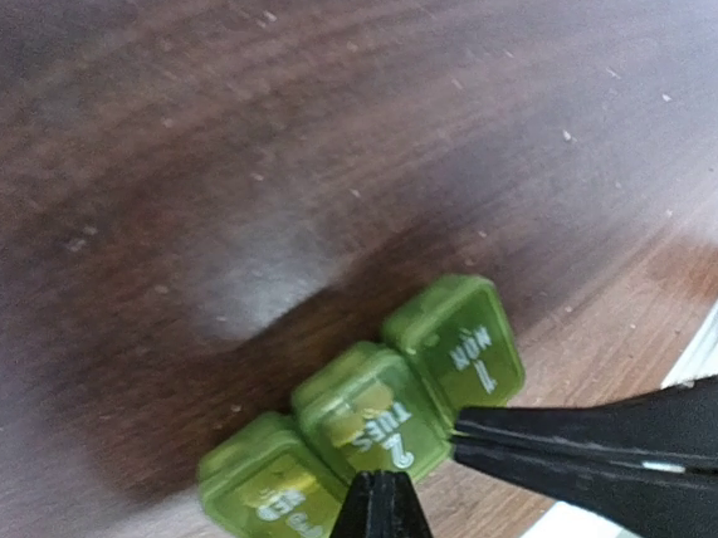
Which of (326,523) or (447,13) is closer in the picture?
(326,523)

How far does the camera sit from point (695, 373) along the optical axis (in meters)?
0.265

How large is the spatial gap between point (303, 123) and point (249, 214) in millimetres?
25

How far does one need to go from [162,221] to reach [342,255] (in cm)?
4.5

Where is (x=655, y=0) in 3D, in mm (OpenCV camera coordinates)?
(162, -150, 161)

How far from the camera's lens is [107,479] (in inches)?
3.51

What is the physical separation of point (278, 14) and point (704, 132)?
0.276 meters

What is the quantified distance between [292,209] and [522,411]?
0.069 m

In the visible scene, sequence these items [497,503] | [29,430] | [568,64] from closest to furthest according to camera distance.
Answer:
[29,430]
[568,64]
[497,503]

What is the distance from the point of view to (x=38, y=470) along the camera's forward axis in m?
0.080

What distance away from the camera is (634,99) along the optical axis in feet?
0.521

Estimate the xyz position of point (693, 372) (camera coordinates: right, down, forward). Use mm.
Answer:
(268, 84, 260)

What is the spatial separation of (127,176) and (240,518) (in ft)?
0.260

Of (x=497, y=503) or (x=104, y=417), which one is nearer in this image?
(x=104, y=417)

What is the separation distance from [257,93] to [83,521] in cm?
12.3

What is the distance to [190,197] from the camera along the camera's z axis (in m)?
0.089

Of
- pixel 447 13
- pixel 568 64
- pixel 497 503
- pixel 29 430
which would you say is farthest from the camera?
pixel 497 503

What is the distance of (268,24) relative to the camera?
0.089 metres

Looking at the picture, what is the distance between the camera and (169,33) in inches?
3.11

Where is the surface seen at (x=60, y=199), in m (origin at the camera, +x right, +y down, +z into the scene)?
(-0.065, -0.015, 0.076)

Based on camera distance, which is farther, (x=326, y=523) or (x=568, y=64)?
(x=568, y=64)

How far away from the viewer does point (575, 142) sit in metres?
0.142

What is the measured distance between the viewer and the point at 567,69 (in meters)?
0.135
